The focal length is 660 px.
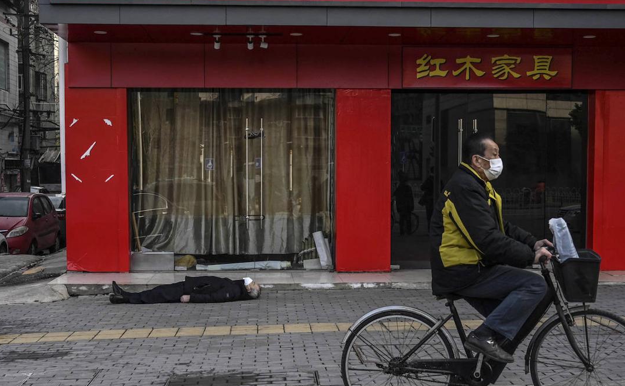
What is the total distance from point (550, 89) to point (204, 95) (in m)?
6.19

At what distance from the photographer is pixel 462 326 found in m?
4.84

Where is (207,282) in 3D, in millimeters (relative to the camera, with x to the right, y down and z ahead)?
(-1495, 1271, 9407)

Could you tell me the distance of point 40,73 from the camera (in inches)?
1645

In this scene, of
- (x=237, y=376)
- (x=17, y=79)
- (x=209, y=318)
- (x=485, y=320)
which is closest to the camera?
(x=485, y=320)

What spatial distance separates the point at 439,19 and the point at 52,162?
3975 cm

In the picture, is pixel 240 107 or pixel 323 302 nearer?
pixel 323 302

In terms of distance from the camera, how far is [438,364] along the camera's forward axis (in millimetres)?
4406

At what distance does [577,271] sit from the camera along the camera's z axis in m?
4.16

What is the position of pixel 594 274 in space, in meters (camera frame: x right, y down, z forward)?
(1.78, 0.51, 4.15)

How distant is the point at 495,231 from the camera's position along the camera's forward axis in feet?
13.8

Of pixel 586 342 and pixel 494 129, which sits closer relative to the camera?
pixel 586 342

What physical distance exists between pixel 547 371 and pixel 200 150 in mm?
8557

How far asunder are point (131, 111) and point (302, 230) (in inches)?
145

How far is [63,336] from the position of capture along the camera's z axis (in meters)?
7.36

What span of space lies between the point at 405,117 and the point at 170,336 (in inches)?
249

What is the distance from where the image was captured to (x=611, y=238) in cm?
1168

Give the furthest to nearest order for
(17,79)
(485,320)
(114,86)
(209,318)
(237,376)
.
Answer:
(17,79), (114,86), (209,318), (237,376), (485,320)

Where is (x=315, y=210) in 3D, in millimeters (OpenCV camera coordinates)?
(59, 325, 12069)

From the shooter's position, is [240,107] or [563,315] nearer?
[563,315]

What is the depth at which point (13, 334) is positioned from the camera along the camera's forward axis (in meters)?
7.49

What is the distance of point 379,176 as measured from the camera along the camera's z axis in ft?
38.0

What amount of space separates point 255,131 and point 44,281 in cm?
441
